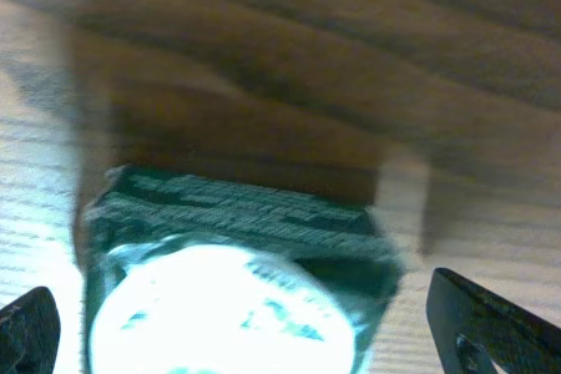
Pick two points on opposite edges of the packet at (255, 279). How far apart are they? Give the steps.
Actual size ≈ 6.3 cm
Edge pixels: (86, 279), (398, 279)
Apparent size = 398 - 86 = 312 px
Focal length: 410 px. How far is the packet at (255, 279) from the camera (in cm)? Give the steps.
Depth = focal length · actual size / apparent size = 410 · 6.3 / 312 = 8.3 cm
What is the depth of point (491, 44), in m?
0.087
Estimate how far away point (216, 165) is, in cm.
9.8
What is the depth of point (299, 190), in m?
0.100
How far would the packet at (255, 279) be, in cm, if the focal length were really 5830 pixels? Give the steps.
Depth = focal length · actual size / apparent size = 5830 · 6.3 / 312 = 117.7 cm
